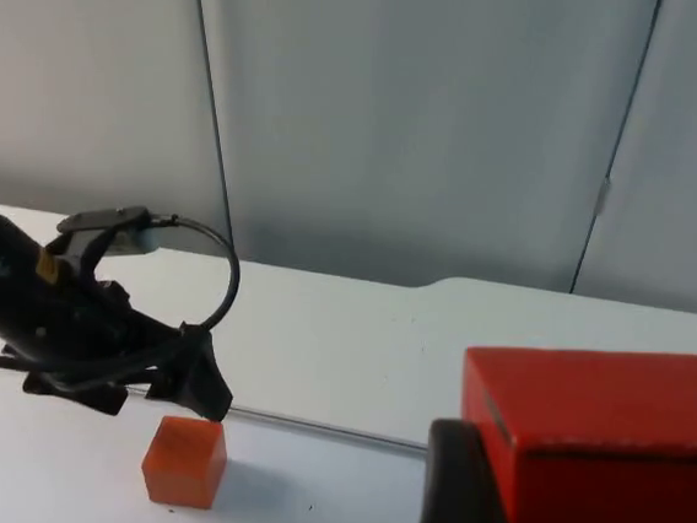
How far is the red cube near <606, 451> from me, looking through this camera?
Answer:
3.4 inches.
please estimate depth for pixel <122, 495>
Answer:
23.6 inches.
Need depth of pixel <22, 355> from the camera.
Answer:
17.3 inches.
